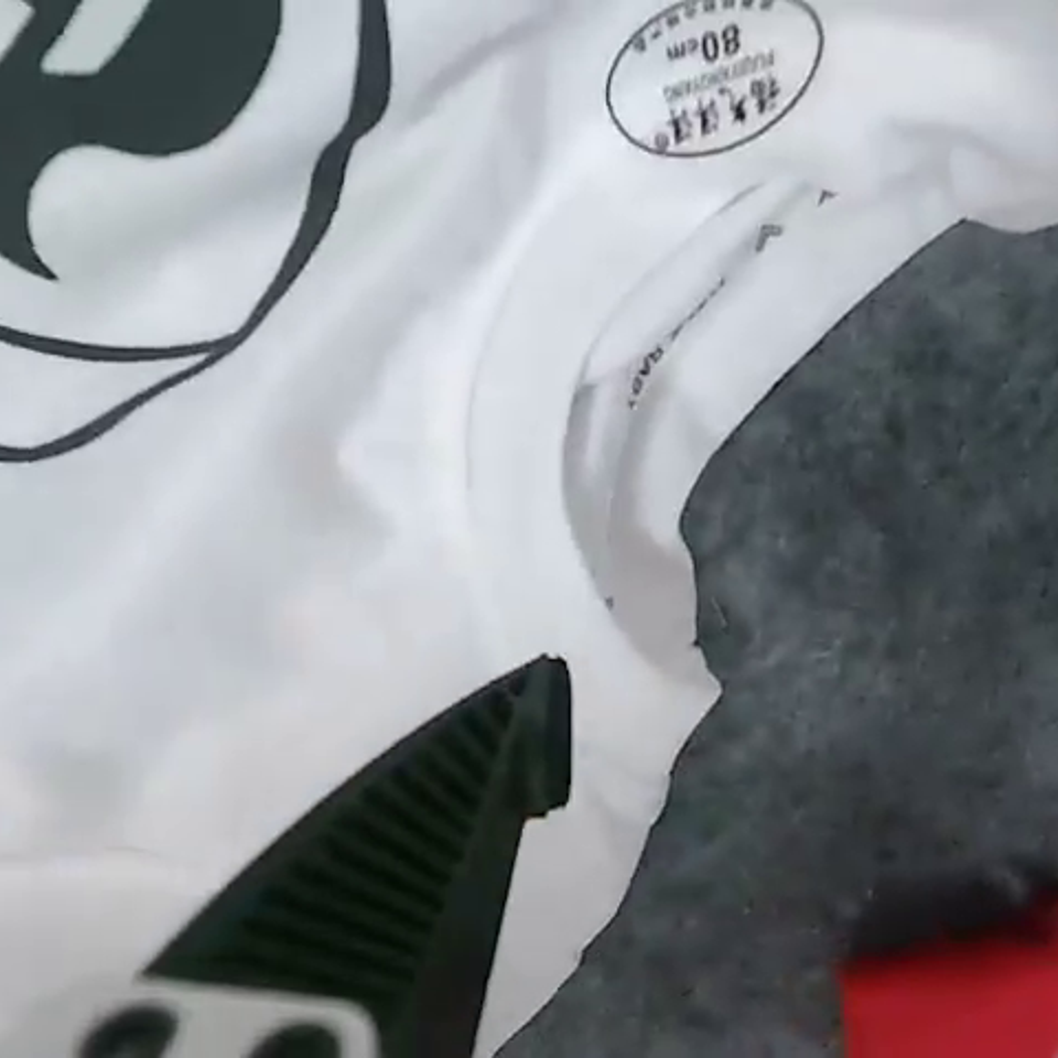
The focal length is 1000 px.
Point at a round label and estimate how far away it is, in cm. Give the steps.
Pixel: (713, 71)
Edge pixels: (609, 79), (812, 79)
Size in the image = 812 − 609 = 203 px
True size ≈ 3.3 cm
Distance from the camera = focal length × true size ÷ size in the image = 1000 × 3.3 ÷ 203 = 16.3 cm
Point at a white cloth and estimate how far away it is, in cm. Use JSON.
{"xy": [336, 380], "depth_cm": 16.9}
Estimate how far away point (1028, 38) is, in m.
0.166
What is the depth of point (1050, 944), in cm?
20.6
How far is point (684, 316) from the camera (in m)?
0.173
